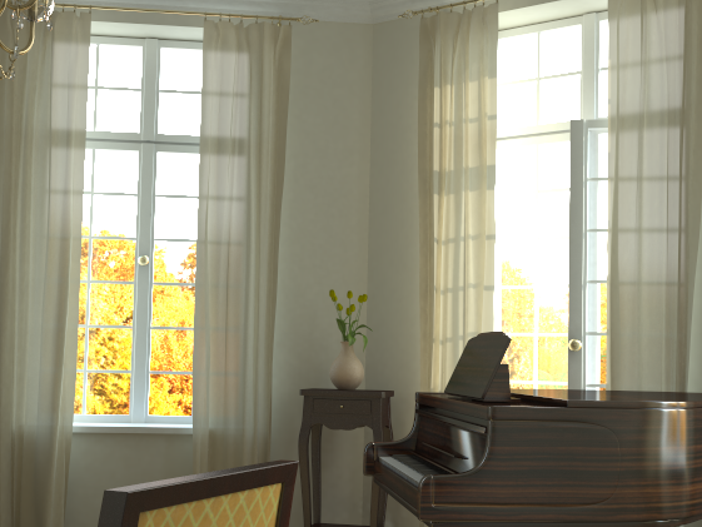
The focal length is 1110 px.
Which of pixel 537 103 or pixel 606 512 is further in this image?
pixel 537 103

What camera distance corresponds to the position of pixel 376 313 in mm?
7065

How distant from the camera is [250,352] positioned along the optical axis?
681 centimetres

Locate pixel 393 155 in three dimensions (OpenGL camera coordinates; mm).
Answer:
(271, 685, -7083)

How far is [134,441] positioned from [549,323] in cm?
265

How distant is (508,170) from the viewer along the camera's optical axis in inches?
272

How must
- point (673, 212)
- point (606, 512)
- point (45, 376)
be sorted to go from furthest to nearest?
point (45, 376)
point (673, 212)
point (606, 512)

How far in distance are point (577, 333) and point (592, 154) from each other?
102cm

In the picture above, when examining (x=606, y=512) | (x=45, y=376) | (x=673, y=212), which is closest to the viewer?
(x=606, y=512)

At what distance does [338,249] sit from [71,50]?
205 centimetres

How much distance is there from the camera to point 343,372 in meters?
6.65

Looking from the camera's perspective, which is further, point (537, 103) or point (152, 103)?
point (152, 103)

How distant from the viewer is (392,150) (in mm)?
7092

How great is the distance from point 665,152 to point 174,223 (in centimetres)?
321

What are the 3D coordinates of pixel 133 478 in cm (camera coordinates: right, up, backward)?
(-135, -133, -686)

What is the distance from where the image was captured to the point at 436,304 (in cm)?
656

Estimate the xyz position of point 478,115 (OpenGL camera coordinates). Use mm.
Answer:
(747, 863, -6503)

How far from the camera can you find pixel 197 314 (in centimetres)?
681

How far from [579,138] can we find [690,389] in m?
1.53

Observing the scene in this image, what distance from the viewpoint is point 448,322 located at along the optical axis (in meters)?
6.49

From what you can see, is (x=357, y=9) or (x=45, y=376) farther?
(x=357, y=9)

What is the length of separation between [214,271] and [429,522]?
10.9ft

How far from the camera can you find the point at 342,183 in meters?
7.17
